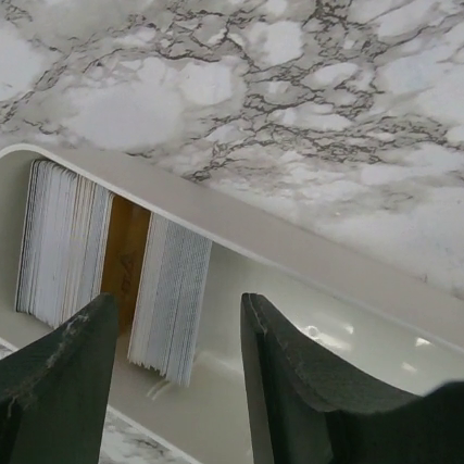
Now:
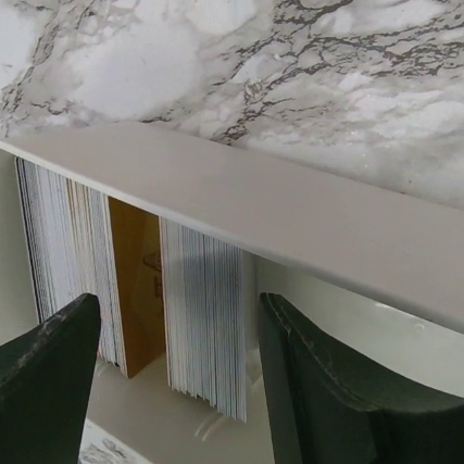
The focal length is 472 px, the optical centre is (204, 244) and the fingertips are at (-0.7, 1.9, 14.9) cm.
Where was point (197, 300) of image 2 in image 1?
[167, 292]
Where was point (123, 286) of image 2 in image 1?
[105, 276]
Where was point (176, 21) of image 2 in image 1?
[170, 87]
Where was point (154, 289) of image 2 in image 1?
[121, 283]
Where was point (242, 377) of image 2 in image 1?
[191, 353]
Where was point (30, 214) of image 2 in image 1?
[33, 208]
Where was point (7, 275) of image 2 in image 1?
out of view
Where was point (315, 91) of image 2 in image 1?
[264, 158]
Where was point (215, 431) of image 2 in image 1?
[163, 394]
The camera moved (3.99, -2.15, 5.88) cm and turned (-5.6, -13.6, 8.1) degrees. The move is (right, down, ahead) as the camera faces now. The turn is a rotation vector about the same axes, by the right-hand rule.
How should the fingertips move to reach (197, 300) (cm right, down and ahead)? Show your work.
Match in image 1: (167, 292)
Lens distortion: small
Corrected for the turn = (167, 292) rotated by (5.6, 13.6, -8.1) degrees = (283, 243)
Parallax in x = 283 - 197 = 86 px
Pixels from centre = 283 - 204 = 79 px
Depth = (focal length · move right - pixels from centre · move ahead) / parallax = (472 · 3.99 - 79 · 5.88) / 86 = (1883.28 - 464.52) / 86 = 1418.76 / 86 = 16.5 cm
Right of the camera = (x - centre x) · depth / focal length = (197 - 204) · 16.5 / 472 = -0.2 cm
Down from the camera = (y - centre y) · depth / focal length = (300 - 244) · 16.5 / 472 = 2.0 cm
Offset = (right, down, depth) - fingertips = (-0.2, 2.0, 16.5) - (-0.7, 1.9, 14.9) = (0.5, 0.1, 1.6) cm
Between the fingers? maybe
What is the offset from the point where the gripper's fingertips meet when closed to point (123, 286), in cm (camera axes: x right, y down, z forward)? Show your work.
Match in image 1: (105, 276)
Lens distortion: small
Corrected for the turn = (105, 276) rotated by (5.6, 13.6, -8.1) degrees = (220, 235)
Parallax in x = 220 - 123 = 97 px
Pixels from centre = 220 - 204 = 16 px
Depth = (focal length · move right - pixels from centre · move ahead) / parallax = (472 · 3.99 - 16 · 5.88) / 97 = (1883.28 - 94.08) / 97 = 1789.2 / 97 = 18.4 cm
Right of the camera = (x - centre x) · depth / focal length = (123 - 204) · 18.4 / 472 = -3.2 cm
Down from the camera = (y - centre y) · depth / focal length = (286 - 244) · 18.4 / 472 = 1.6 cm
Offset = (right, down, depth) - fingertips = (-3.2, 1.6, 18.4) - (-0.7, 1.9, 14.9) = (-2.5, -0.3, 3.5) cm
Between the fingers? no
